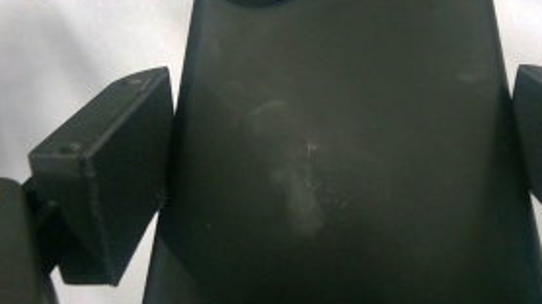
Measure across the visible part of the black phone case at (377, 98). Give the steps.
Actual span ≈ 7.1 cm
Edges: (180, 98), (509, 98)
Span in pixels = 509 − 180 = 329 px
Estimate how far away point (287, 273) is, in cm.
7.9
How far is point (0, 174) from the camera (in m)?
0.223
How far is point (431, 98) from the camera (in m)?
0.090
